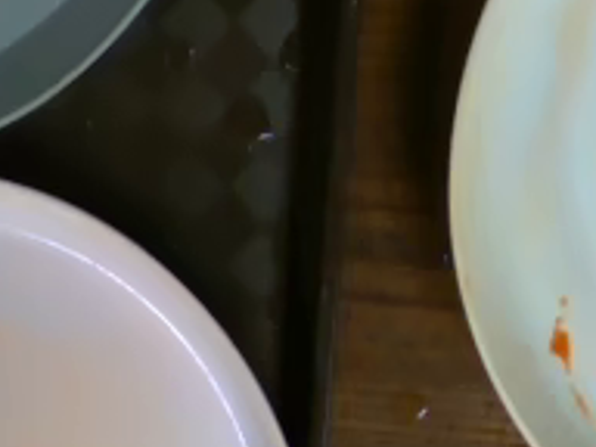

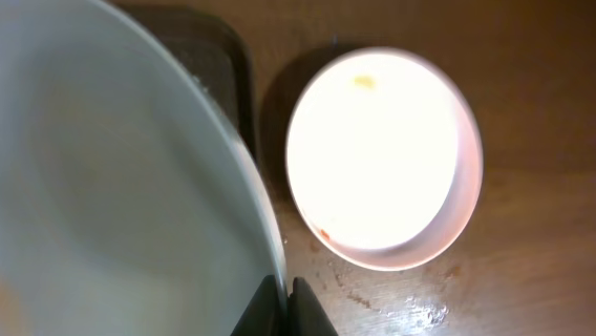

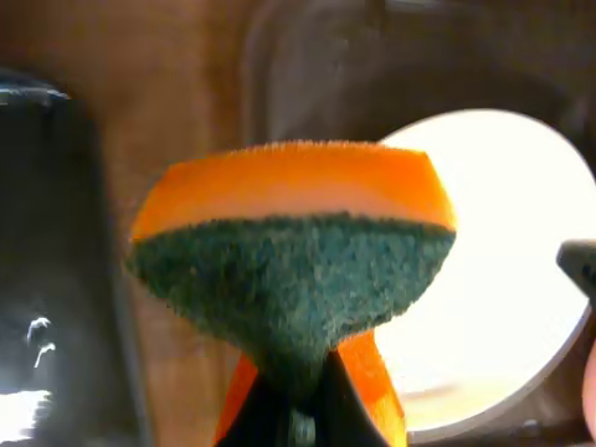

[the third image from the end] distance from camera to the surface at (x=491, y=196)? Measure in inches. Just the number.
8.6
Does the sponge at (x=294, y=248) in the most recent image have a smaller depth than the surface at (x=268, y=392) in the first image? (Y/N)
Y
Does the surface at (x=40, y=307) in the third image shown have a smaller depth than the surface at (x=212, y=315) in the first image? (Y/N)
Y
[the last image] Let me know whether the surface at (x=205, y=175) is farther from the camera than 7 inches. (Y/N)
N
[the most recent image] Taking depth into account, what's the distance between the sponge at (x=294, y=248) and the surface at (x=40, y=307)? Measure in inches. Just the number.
7.1
